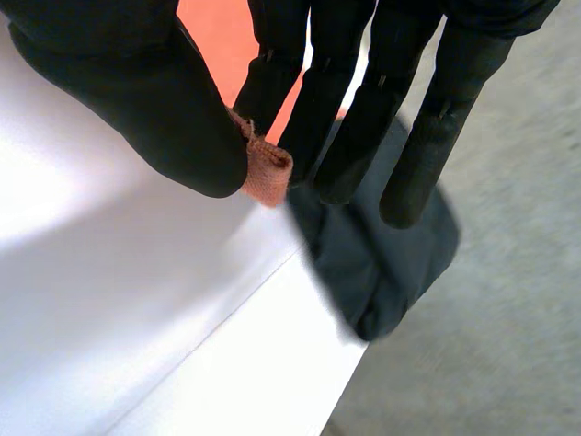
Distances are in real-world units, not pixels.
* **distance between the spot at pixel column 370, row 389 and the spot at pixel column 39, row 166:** 96.5 cm
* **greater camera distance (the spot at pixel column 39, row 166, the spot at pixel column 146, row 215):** The spot at pixel column 146, row 215
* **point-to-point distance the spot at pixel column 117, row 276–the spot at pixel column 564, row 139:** 60.9 cm
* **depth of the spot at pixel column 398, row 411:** 92.5 cm
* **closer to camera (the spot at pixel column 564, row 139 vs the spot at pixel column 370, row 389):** The spot at pixel column 564, row 139
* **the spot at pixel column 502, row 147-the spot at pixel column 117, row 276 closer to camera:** The spot at pixel column 117, row 276
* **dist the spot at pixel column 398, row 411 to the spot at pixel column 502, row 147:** 70.4 cm
